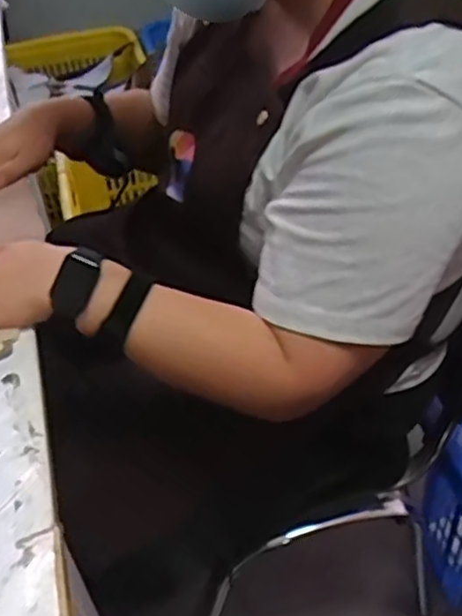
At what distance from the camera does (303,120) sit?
0.53 metres

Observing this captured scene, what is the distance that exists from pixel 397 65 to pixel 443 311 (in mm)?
275

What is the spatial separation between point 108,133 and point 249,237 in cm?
25.1

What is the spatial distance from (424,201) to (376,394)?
253 mm

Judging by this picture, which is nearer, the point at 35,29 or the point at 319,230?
the point at 319,230

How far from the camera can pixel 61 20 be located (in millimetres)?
1863

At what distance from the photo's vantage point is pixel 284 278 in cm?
54.5

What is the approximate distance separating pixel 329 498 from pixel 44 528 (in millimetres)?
415

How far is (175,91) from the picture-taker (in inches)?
28.91

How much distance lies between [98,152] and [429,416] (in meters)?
0.49

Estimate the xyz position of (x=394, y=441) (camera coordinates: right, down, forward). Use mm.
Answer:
(184, 151, 770)

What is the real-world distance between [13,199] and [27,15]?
143.8 cm

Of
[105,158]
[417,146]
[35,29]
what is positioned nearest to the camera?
[417,146]

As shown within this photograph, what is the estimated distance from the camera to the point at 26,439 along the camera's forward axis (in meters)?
0.49

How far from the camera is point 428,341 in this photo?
688 mm

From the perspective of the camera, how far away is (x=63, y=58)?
4.902 feet

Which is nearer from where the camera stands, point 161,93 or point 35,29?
point 161,93

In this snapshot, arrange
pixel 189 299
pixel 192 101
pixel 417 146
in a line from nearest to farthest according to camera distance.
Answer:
1. pixel 417 146
2. pixel 189 299
3. pixel 192 101

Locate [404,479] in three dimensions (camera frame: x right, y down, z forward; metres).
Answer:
(0.213, 0.212, 0.840)

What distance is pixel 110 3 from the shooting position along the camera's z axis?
1.72 metres

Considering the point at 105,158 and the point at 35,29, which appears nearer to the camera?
the point at 105,158

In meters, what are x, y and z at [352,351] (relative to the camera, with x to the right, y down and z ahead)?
(0.097, 0.035, 0.549)

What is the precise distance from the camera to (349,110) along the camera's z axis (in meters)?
0.50
